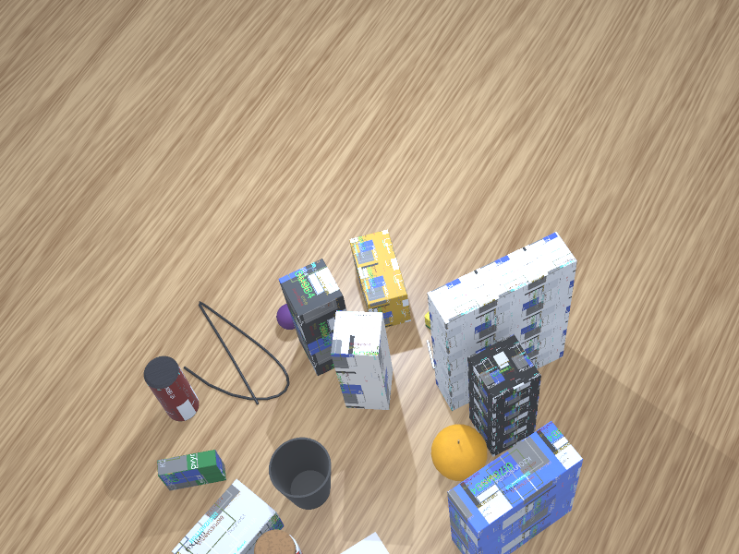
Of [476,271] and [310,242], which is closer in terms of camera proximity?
[476,271]

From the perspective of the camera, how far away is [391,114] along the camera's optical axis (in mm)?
1906

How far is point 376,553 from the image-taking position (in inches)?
59.19

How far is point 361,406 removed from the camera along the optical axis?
5.294 ft

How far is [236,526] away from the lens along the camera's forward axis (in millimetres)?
1474

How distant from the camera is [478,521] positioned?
4.261ft

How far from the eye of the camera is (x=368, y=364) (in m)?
1.48

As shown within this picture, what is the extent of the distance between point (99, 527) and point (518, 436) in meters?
0.64

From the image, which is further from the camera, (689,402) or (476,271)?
(689,402)

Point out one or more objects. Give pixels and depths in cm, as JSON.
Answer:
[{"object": "box", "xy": [502, 311], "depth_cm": 140.2}]

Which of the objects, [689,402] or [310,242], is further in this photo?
[310,242]

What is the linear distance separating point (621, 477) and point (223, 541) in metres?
0.58

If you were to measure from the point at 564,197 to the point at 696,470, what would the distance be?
512 millimetres

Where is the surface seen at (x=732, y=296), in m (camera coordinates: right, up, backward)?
(0.577, -0.032, -1.656)

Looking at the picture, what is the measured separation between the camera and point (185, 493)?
1579 millimetres

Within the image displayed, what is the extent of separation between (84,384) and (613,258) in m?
0.89

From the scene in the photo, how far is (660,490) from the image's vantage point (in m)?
1.51

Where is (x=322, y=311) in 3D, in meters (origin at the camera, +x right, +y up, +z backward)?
(-0.067, -0.050, -1.501)
